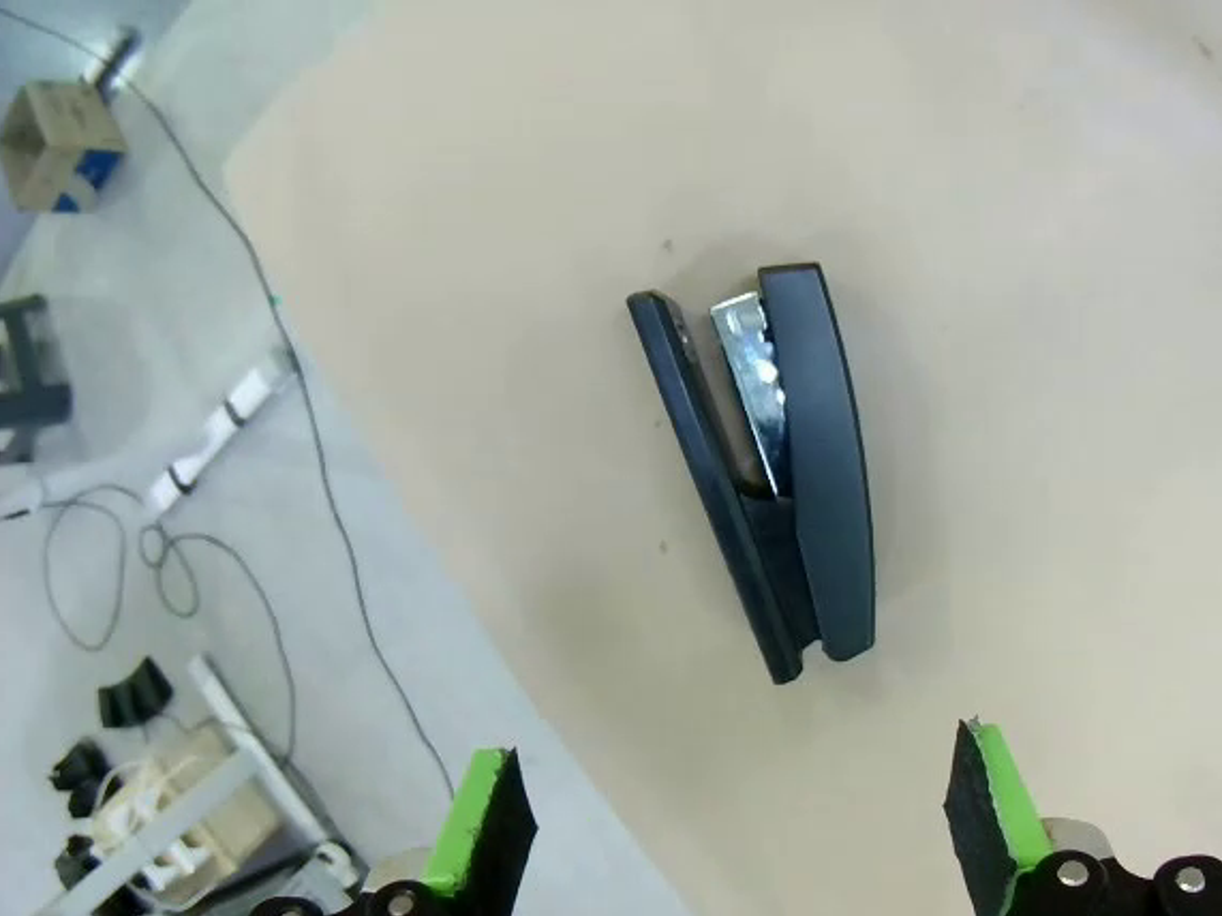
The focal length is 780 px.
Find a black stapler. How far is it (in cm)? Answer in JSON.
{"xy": [792, 533], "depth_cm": 21.6}
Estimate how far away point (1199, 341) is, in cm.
20.2
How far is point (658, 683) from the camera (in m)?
0.27
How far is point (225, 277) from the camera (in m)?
1.24
